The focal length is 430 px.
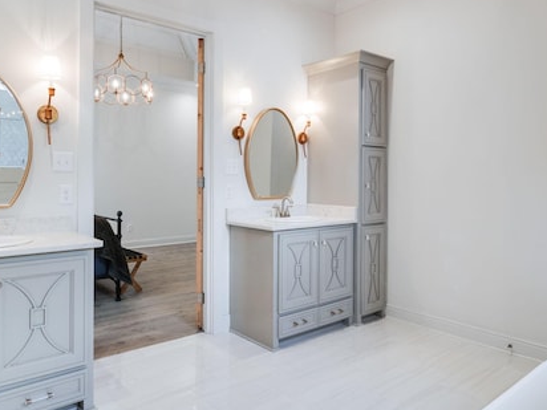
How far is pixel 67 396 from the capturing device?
2.18 metres

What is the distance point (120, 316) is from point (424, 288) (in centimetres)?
263

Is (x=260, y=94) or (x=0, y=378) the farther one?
(x=260, y=94)

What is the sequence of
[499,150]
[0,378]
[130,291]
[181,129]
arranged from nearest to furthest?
1. [0,378]
2. [499,150]
3. [130,291]
4. [181,129]

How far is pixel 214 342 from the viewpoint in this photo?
3.28m

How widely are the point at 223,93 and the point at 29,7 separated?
144 centimetres

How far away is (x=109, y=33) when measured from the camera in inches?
243

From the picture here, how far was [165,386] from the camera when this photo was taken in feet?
8.41

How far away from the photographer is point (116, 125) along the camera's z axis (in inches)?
267

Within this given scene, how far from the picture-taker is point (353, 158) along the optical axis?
3.65 meters

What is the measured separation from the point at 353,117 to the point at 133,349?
2.50 metres

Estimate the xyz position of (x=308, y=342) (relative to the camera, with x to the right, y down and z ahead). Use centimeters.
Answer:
(26, 104, 330)

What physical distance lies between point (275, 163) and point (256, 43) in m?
1.04

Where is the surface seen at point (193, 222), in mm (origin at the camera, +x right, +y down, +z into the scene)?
(-1468, 308, 7843)

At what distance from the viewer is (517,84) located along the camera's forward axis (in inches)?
120

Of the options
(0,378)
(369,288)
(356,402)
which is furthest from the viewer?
(369,288)

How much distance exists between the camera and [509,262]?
3.16 meters

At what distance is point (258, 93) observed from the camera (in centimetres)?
366

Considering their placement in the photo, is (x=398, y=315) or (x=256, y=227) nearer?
(x=256, y=227)

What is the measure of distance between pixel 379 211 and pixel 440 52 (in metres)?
1.38

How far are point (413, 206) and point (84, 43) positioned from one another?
279cm

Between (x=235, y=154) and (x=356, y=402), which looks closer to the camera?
(x=356, y=402)

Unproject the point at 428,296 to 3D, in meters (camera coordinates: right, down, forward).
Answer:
(1.27, 0.75, 3.64)
